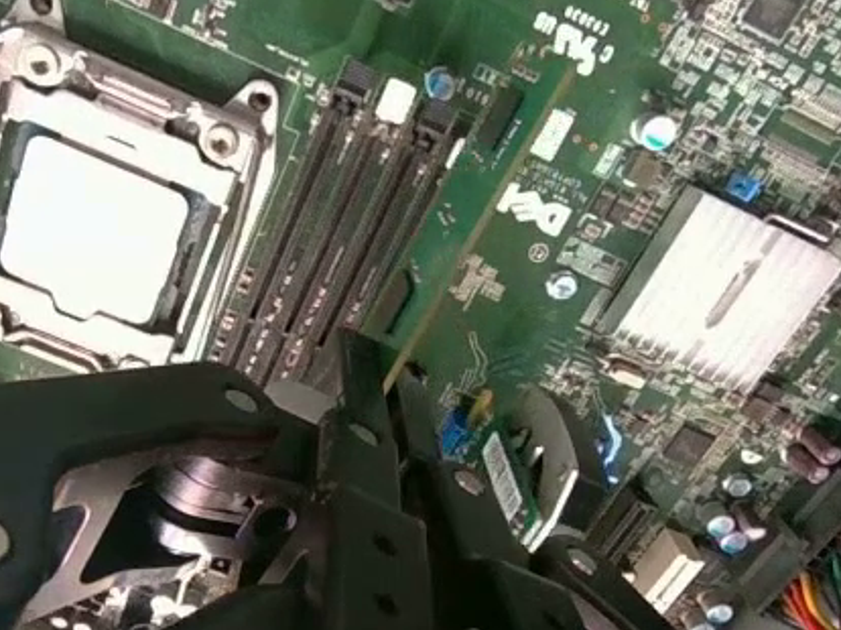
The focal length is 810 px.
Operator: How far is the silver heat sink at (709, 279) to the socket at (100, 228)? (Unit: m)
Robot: Just about 0.158 m.
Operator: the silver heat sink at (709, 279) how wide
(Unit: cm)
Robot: I'd estimate 4.6 cm.
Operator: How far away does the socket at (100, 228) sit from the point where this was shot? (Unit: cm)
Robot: Depth: 21.0 cm.
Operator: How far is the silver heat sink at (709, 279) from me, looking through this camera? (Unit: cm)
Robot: Roughly 20.6 cm from the viewpoint.
